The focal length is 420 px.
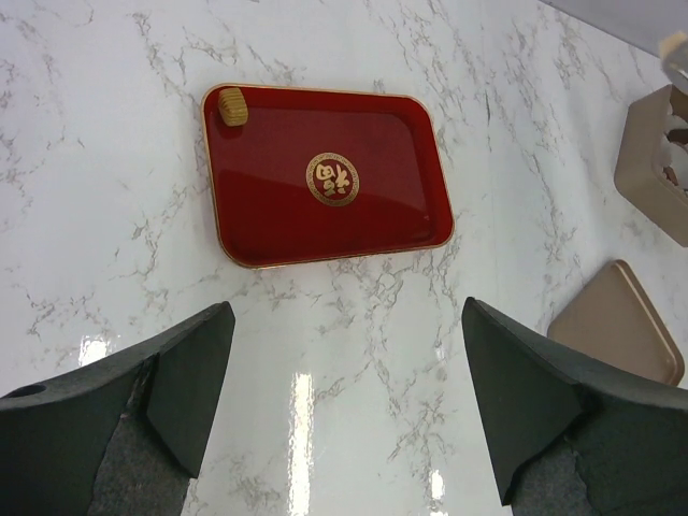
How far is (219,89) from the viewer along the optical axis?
36.4 cm

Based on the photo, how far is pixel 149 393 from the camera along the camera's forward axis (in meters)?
0.089

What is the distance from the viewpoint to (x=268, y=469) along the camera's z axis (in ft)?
1.112

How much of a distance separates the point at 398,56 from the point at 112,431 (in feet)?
1.620

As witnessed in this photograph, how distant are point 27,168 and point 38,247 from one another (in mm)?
62

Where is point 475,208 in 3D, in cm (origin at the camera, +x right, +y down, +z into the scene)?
(14.4, -5.9, 48.2)

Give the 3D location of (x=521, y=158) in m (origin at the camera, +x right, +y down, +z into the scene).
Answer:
(0.217, -0.128, 0.530)

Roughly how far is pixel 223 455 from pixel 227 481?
0.020m

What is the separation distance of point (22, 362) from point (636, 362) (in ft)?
2.150

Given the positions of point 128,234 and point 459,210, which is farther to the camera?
point 459,210

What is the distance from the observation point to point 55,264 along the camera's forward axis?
1.008 feet

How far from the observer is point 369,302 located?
405 mm

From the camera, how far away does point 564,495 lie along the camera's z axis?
0.079 m

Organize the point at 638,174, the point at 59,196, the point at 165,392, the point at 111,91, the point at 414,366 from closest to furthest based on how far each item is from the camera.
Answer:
1. the point at 165,392
2. the point at 59,196
3. the point at 111,91
4. the point at 414,366
5. the point at 638,174

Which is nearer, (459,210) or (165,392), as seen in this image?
(165,392)

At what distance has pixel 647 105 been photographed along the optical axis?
625 mm

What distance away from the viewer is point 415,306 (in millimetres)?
424
